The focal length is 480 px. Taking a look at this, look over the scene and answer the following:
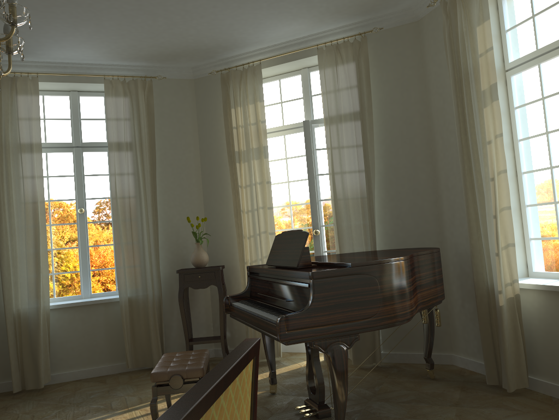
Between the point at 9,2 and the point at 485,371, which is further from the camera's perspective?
the point at 485,371

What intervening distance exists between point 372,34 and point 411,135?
119 cm

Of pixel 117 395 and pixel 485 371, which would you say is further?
pixel 117 395

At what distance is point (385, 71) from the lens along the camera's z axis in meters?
5.13

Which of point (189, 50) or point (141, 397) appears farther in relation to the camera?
point (189, 50)

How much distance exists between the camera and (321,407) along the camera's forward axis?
12.1 feet

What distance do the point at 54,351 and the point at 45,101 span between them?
2931 mm

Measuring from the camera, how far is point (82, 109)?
5993mm

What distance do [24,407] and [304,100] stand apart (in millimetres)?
4361

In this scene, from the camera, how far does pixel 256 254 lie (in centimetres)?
555

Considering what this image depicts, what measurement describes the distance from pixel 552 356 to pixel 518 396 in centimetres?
41

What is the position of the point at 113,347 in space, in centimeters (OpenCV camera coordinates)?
(-191, 159, 559)

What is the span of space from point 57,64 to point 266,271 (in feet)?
12.0

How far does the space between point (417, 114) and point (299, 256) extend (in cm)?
238

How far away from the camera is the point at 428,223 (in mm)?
4915

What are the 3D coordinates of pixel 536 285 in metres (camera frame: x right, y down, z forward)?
(1.99, 0.58, 3.75)

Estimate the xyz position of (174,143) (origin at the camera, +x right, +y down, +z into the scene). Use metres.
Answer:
(-1.30, -0.83, 6.03)

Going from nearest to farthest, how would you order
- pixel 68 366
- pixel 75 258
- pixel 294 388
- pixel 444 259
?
pixel 294 388
pixel 444 259
pixel 68 366
pixel 75 258

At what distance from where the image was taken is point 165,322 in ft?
19.1

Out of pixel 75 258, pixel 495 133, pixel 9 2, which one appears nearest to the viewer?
pixel 9 2

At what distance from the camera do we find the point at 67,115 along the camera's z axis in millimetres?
5931

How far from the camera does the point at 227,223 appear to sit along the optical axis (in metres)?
5.93

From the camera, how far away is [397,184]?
5057 millimetres
